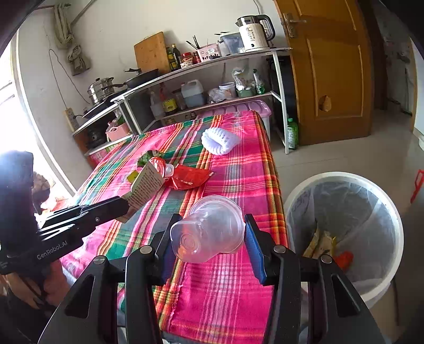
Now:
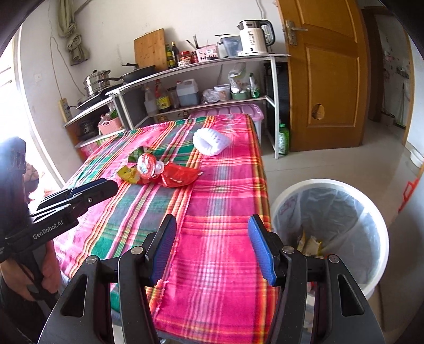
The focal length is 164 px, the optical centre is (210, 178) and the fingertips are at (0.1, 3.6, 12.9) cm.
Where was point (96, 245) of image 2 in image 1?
[109, 251]
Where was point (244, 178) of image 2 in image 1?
[256, 176]
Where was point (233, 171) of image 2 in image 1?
[244, 169]
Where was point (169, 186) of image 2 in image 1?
[181, 189]
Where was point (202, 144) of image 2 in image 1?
[211, 144]
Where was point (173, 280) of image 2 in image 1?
[188, 284]
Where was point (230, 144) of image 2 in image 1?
[239, 142]
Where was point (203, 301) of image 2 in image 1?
[219, 304]
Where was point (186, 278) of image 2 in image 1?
[200, 281]
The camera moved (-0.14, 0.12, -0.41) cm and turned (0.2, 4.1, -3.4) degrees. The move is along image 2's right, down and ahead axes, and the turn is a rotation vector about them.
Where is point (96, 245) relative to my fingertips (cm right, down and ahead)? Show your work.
In image 1: (109, 251)
Lens distortion: too large to triangulate
Depth ≈ 19.8 cm
Right of the camera ≈ -18.4 cm
Down from the camera ≈ 10.8 cm
Offset = (right, down, depth) - fingertips = (-18.4, 10.8, 19.8) - (0.1, 3.6, 12.9) = (-18.5, 7.2, 6.9) cm
Between the fingers? no
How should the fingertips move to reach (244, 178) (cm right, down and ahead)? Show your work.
In image 1: (256, 176)
Lens distortion: small
Without the rotation = (256, 176) rotated by (-0.2, -4.1, 3.4) degrees = (244, 179)
Shift in y = 179 - 178 = 1 px, too small to triangulate
Depth ≈ 25.9 cm
Right of the camera = (x - centre x) · depth / focal length = (244 - 210) · 25.9 / 164 = 5.4 cm
Down from the camera = (y - centre y) · depth / focal length = (178 - 178) · 25.9 / 164 = 0.0 cm
Offset = (right, down, depth) - fingertips = (5.4, 0.0, 25.9) - (0.1, 3.6, 12.9) = (5.3, -3.6, 13.0) cm
Between the fingers? no
